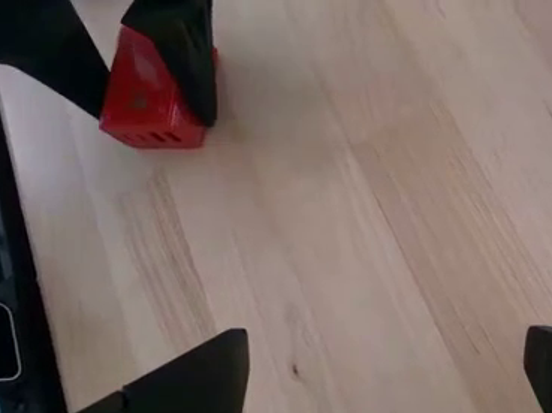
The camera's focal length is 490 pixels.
> What lateral and vertical jog brings the TCP onto the line toward the red plug block?
A: right by 10 cm / up by 4 cm B: left by 10 cm / down by 4 cm C: right by 10 cm / down by 4 cm D: left by 10 cm / up by 4 cm
D
> How far does the hand need to go straight ahead to be even with the red plug block?
A: 14 cm B: 7 cm C: 3 cm D: 1 cm
A
